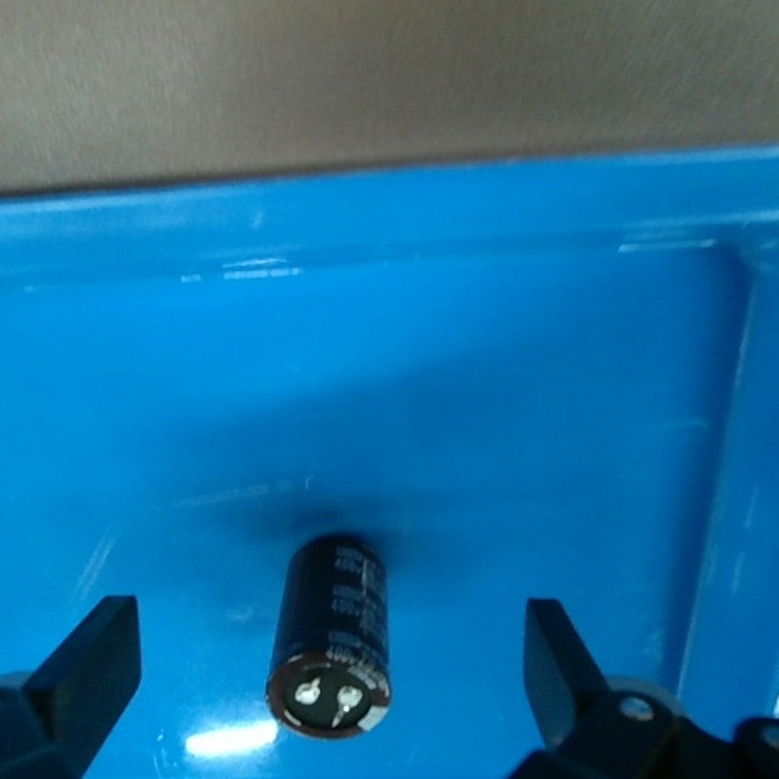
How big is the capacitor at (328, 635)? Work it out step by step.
Real size ≈ 5.2 cm
Edges: (328, 535), (328, 739)
Apparent size = 739 - 535 = 204 px
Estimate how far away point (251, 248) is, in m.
0.127
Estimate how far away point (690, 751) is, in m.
0.100
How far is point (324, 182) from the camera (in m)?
0.119
